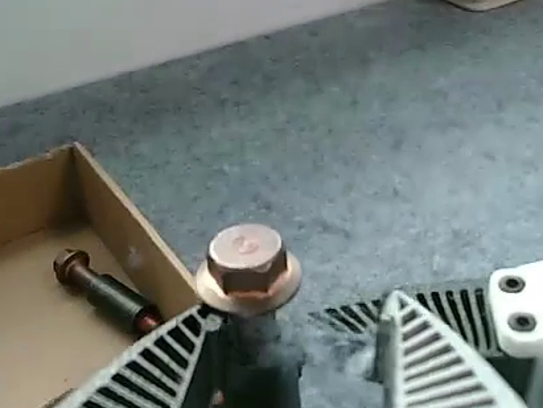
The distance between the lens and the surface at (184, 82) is 0.499 m.
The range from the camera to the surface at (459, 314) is 0.139 m.
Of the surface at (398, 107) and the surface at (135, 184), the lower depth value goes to the surface at (135, 184).
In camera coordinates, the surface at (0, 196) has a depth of 0.330 m.
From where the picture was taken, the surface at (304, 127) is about 0.451 m away.
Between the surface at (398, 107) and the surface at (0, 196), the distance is 0.297 m.
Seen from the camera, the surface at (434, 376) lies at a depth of 0.098 m.
